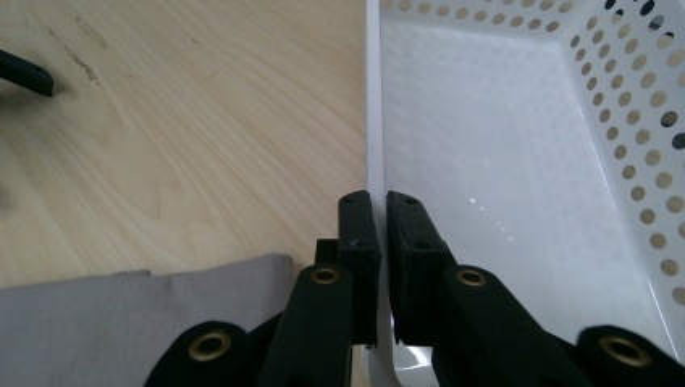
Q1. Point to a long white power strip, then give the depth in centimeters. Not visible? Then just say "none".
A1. none

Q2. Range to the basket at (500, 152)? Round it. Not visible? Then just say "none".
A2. 22 centimeters

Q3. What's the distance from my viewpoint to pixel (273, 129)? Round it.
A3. 25 centimeters

